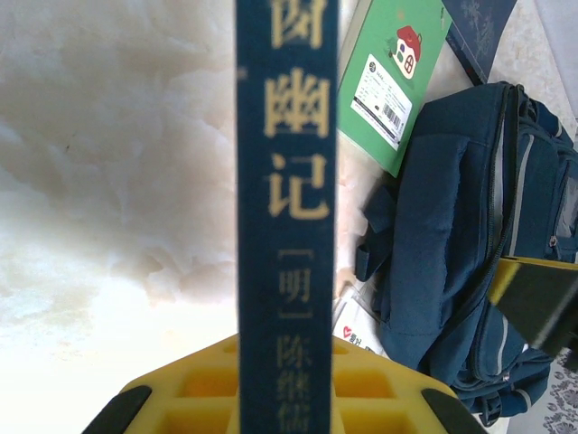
Is the point at (554, 34) nearer to the camera than the point at (351, 348), or the other way round?
the point at (351, 348)
Is the separation between the point at (280, 21) and the camera under 10 cm? Reply YES or NO.
YES
depth from camera for the point at (386, 160)
about 27.0 cm
dist the point at (554, 34) to the point at (104, 278)?
about 68.9 cm
Depth reading at the point at (116, 134)?
about 15.7 cm
Please report the distance between the lens and the point at (501, 406).
about 44.4 cm
The point at (104, 278) — depth?
about 16.1 cm
